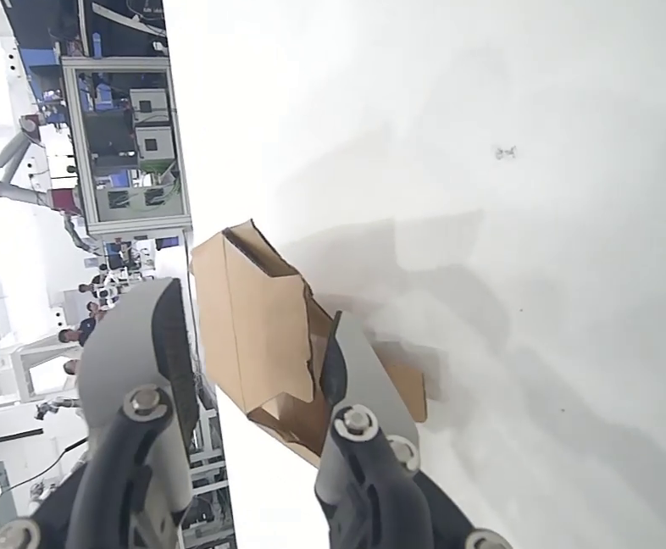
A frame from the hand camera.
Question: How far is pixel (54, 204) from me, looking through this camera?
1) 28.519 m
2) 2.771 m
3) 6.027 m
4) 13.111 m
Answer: 2)

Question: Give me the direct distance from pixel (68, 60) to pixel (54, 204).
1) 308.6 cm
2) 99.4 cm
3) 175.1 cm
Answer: 2)

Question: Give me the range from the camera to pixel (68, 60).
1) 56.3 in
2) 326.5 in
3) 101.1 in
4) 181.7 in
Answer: 3)

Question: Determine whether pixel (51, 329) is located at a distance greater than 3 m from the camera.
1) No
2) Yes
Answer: 2)

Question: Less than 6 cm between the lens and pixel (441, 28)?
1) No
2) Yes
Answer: 1)

